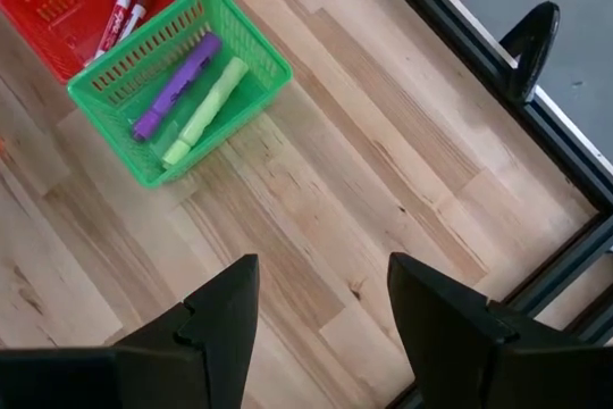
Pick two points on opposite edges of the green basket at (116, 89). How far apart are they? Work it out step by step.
True size ≈ 15.0 cm
Edges: (108, 141), (254, 26)
Size in pixels = sqrt((254 - 108)^2 + (141 - 26)^2) = 186 px
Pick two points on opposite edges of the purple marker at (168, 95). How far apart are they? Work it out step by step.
True size ≈ 12.0 cm
Edges: (136, 137), (216, 36)
Size in pixels = sqrt((216 - 136)^2 + (137 - 36)^2) = 129 px
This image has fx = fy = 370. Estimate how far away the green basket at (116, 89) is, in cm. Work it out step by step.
Depth = focal length * true size / size in pixels = 370 * 15.0 / 186 = 29.8 cm
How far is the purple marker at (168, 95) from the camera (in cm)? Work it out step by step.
Depth = focal length * true size / size in pixels = 370 * 12.0 / 129 = 34.4 cm
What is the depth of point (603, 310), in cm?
31.8
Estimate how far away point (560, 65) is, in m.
1.271
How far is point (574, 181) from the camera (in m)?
0.345
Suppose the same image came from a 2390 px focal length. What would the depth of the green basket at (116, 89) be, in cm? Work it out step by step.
Depth = focal length * true size / size in pixels = 2390 * 15.0 / 186 = 192.7 cm
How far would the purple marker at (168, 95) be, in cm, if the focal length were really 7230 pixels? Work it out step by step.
Depth = focal length * true size / size in pixels = 7230 * 12.0 / 129 = 672.6 cm
